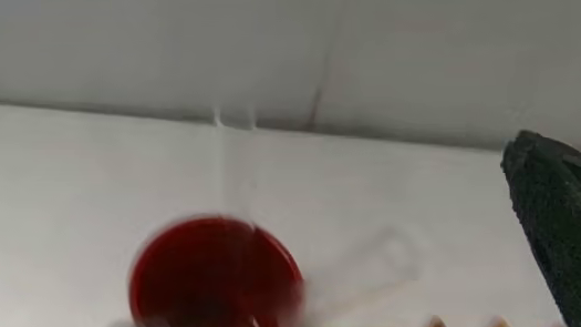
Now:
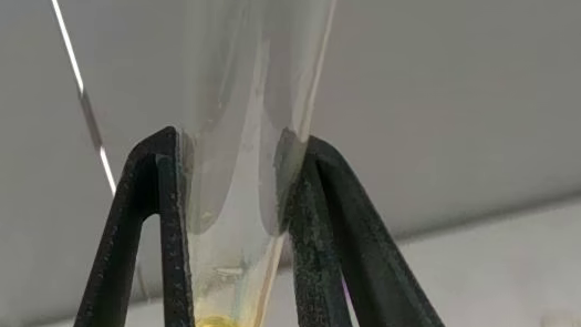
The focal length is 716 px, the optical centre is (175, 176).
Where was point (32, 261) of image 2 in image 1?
[223, 44]
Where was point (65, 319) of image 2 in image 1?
[220, 120]
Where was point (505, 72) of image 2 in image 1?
out of view
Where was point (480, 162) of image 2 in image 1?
out of view
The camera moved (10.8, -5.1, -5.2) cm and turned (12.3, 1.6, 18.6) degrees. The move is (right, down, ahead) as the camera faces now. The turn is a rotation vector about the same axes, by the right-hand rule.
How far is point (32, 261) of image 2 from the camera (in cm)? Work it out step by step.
In image 1: (223, 44)
Lens distortion: small
Without the rotation = (223, 44) rotated by (-12.3, -1.6, -18.6) degrees = (183, 192)
Parallax in x = 183 - 32 = 151 px
Pixels from centre = 183 - 175 = 8 px
Depth = (focal length · move right - pixels from centre · move ahead) / parallax = (716 · 10.8 - 8 · (-5.2)) / 151 = (7732.8 - (-41.6)) / 151 = 7774.4 / 151 = 51.5 cm
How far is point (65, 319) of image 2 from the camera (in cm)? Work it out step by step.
In image 1: (220, 120)
Lens distortion: small
Without the rotation = (220, 120) rotated by (-12.3, -1.6, -18.6) degrees = (205, 263)
Parallax in x = 205 - 65 = 140 px
Pixels from centre = 205 - 175 = 30 px
Depth = (focal length · move right - pixels from centre · move ahead) / parallax = (716 · 10.8 - 30 · (-5.2)) / 140 = (7732.8 - (-156)) / 140 = 7888.8 / 140 = 56.3 cm
